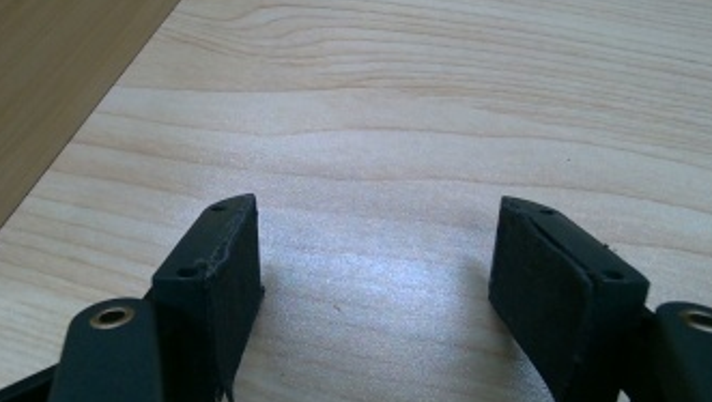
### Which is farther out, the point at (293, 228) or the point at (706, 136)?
point at (706, 136)

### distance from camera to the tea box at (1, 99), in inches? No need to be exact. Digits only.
4

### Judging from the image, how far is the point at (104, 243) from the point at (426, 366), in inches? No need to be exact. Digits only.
3

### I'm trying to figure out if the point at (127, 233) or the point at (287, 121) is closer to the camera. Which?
point at (127, 233)

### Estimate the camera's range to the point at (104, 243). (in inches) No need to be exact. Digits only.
4

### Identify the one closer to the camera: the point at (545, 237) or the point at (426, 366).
point at (545, 237)

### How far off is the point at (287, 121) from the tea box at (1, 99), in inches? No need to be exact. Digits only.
3

